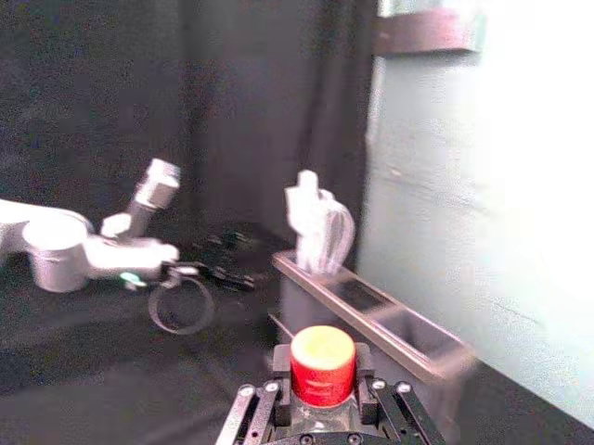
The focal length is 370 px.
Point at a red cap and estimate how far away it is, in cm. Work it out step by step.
Position in the image: (322, 349)
Edges: (322, 326), (322, 406)
Size in the image = 406 - 326 = 80 px
Real size ≈ 3.4 cm
Depth = focal length · real size / size in the image = 370 · 3.4 / 80 = 15.7 cm
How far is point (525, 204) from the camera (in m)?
0.74
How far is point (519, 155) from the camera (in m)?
0.73
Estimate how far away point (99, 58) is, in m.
0.73
